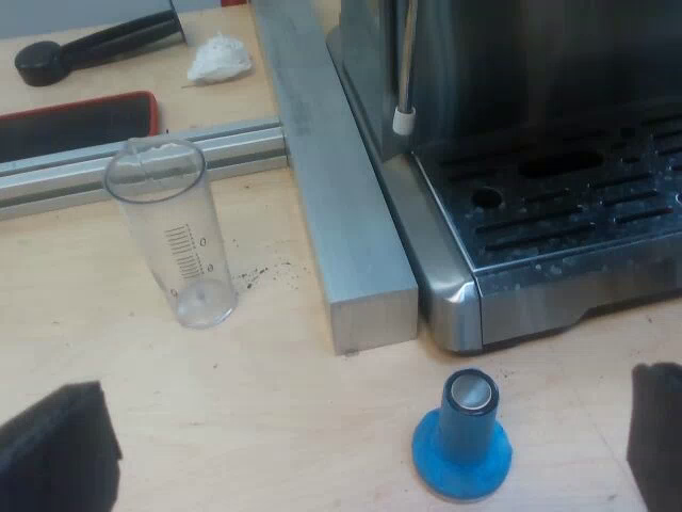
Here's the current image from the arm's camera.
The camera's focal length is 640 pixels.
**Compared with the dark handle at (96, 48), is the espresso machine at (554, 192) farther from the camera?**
nope

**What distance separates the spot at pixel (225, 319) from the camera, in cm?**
40.9 centimeters or so.

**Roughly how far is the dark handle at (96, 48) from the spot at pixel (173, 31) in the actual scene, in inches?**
I'd say 2.8 inches.

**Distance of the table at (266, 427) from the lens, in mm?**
Maybe 358 millimeters.

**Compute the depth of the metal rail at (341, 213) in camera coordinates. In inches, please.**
It's roughly 15.6 inches from the lens.

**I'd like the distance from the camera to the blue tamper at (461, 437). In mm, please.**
Approximately 299 millimeters.

